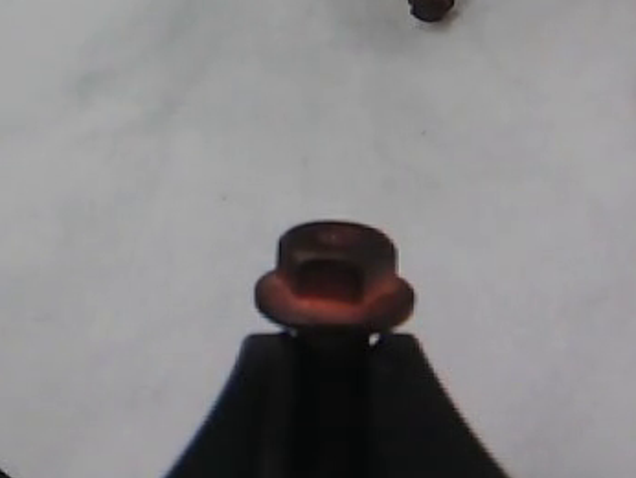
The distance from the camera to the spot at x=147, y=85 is 387 millimeters.
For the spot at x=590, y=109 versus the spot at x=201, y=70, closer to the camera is the spot at x=590, y=109.
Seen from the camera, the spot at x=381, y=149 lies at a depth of 343 millimeters.
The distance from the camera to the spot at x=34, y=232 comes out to 385 millimeters.
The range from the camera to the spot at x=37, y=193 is 391 millimeters.
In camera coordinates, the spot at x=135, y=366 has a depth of 352 millimeters.
